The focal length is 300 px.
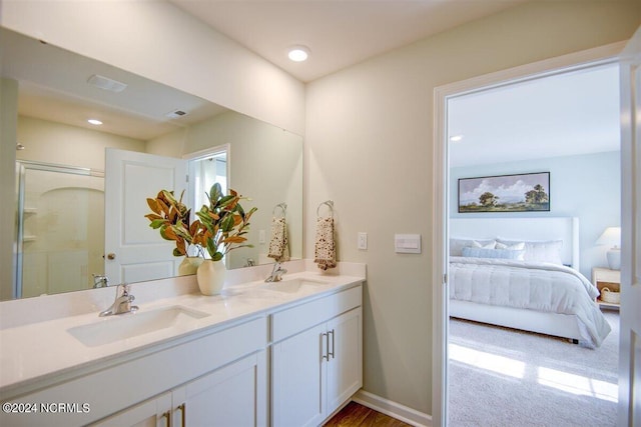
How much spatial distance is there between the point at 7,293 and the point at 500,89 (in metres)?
2.47

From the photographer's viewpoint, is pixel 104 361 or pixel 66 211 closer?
pixel 104 361

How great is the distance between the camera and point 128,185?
1.47m

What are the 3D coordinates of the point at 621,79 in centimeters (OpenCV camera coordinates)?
(132, -59, 132)

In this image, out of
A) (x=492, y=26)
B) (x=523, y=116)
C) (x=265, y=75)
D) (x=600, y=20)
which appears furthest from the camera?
(x=523, y=116)

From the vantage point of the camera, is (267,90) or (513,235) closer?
(267,90)

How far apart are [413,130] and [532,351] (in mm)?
2657

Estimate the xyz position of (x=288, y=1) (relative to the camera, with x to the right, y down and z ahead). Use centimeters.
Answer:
(-17, -112, 158)

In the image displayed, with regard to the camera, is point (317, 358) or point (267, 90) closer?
point (317, 358)

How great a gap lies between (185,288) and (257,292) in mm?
388

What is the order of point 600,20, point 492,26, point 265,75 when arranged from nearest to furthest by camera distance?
point 600,20 < point 492,26 < point 265,75

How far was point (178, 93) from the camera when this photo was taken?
64.1 inches

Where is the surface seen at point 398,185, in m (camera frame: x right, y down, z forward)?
(0.52, -0.19, 1.99)

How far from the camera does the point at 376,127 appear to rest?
2.09 m

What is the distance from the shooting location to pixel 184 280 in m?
1.64

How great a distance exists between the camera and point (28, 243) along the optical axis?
118cm

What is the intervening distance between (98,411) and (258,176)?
156 cm

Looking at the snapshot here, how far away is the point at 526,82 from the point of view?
5.28ft

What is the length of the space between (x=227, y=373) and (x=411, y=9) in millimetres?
2025

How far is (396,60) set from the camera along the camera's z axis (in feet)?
6.61

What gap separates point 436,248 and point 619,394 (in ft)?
3.23

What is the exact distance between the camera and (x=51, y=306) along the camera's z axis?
1.21 m

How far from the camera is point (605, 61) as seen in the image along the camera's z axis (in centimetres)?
140
